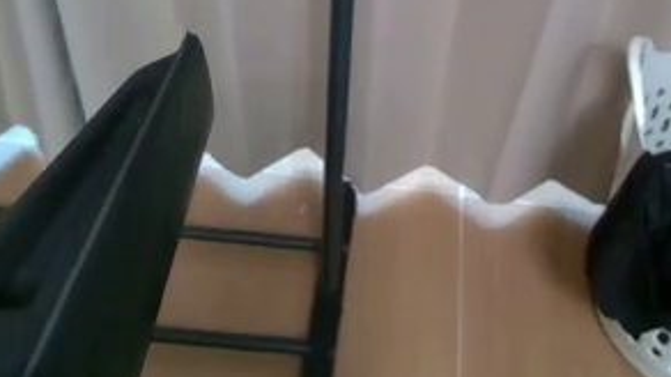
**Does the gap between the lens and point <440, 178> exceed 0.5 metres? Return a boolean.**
True

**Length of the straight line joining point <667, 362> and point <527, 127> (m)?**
roughly 0.360 metres

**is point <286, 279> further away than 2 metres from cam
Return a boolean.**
False

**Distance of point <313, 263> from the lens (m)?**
It's about 1.106 metres away.

